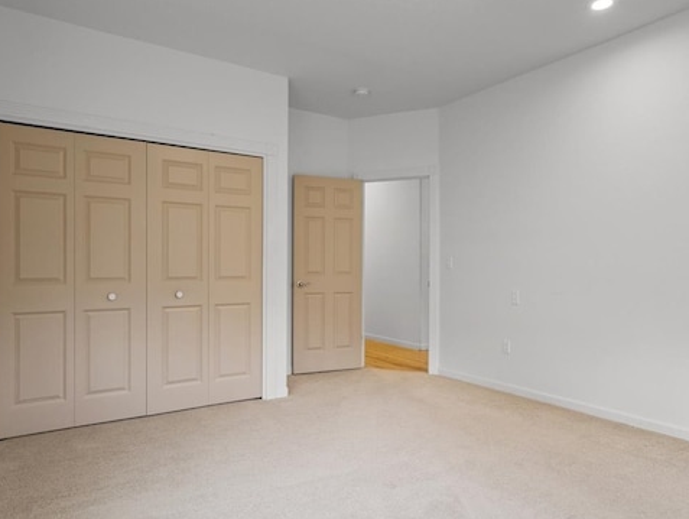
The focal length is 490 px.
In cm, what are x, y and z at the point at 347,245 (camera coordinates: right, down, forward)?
(4, -15, 514)

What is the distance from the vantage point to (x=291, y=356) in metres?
4.88

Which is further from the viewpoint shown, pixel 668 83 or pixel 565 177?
pixel 565 177

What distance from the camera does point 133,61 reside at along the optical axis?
139 inches

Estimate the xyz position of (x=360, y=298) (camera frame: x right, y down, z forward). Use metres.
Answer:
(0.18, 0.42, 5.18)

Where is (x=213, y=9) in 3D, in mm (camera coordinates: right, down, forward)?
(-807, -1542, 3101)

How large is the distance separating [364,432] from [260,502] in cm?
104

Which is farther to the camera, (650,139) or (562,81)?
(562,81)

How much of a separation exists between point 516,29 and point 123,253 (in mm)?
3101

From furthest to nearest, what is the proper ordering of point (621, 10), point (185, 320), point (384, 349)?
point (384, 349), point (185, 320), point (621, 10)

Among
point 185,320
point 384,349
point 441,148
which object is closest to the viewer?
point 185,320

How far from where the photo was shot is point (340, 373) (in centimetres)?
492

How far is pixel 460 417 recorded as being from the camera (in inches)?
137

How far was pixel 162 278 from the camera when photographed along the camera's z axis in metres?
3.64

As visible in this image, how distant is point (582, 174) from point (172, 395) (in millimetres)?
3477

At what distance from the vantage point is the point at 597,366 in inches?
138

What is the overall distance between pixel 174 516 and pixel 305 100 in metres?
3.75

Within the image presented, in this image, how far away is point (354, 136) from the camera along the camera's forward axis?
5.37 m

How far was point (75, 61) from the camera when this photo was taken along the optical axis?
334 centimetres

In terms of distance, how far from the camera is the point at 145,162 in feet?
11.8

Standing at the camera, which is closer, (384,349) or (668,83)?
(668,83)

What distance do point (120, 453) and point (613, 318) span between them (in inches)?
131

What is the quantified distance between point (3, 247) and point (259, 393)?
2040 millimetres
